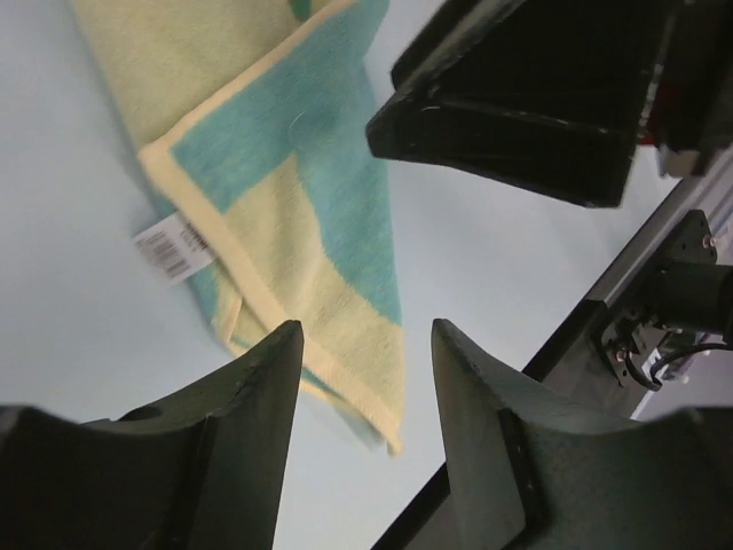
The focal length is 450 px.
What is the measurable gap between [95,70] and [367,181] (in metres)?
0.147

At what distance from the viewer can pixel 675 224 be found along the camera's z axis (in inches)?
17.59

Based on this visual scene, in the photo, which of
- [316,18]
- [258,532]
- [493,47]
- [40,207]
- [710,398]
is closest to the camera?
[258,532]

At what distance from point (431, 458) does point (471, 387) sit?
0.258 m

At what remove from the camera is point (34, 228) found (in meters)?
0.198

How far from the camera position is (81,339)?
0.692 feet

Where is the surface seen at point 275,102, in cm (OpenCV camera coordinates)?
(-5.1, -9.5, 24.1)

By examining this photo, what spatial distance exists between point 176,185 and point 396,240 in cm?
13.5

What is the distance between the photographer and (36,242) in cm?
19.9

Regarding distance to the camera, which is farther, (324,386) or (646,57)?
(324,386)

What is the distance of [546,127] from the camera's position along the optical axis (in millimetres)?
117

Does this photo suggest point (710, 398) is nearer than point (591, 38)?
No

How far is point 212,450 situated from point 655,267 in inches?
18.25

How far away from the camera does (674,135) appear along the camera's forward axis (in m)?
0.108

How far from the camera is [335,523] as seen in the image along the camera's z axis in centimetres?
29.0

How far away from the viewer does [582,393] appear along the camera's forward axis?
395 mm

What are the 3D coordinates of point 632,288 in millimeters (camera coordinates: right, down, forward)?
(245, 9, 415)

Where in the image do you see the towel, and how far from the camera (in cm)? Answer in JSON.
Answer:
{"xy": [286, 183], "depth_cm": 25.0}
